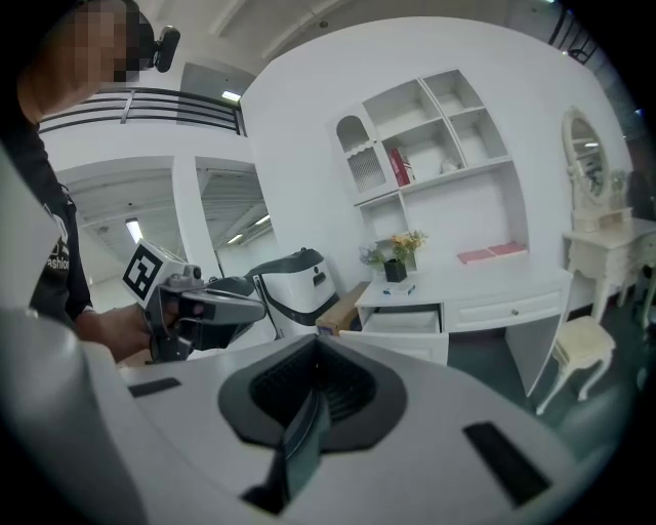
Range to point [293, 147]?
Answer: roughly 136.2cm
Checking: how far is point [464, 275] from my camera right now?
Answer: roughly 59.8cm
what depth is point [187, 241] at
Answer: roughly 106.7cm
how far between the drawer near [404, 323] and point [329, 146]
Answer: roughly 145.8cm
